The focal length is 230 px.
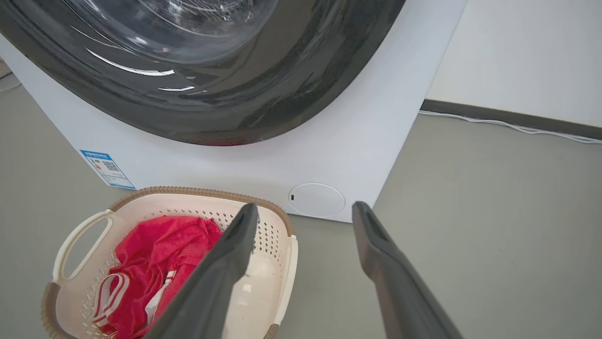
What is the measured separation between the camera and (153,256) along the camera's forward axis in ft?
1.165

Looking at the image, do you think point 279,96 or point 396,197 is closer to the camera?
point 279,96

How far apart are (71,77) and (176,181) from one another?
9.23 inches

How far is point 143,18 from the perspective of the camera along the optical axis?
266 millimetres

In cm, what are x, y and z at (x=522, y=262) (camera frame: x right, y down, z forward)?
(46.8, 19.7, 46.2)

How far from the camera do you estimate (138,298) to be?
33.2 centimetres

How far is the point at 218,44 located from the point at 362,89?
17.2cm

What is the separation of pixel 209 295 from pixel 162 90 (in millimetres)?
300

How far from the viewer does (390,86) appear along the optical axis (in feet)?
0.827

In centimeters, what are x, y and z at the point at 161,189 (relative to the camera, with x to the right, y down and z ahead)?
(-23.2, 3.6, 38.1)

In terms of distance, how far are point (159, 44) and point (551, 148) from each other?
3.466 feet

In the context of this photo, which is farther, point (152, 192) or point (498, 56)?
point (498, 56)

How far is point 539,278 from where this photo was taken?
1.447 feet

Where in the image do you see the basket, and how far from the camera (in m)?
(187, 191), 0.379 m

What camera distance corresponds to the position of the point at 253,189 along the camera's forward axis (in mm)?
437

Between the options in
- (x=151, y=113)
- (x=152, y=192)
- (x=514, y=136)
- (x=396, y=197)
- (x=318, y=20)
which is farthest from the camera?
(x=514, y=136)

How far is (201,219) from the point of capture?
40.7 cm

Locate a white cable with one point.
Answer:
[518, 128]

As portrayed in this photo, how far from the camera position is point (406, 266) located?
0.231ft
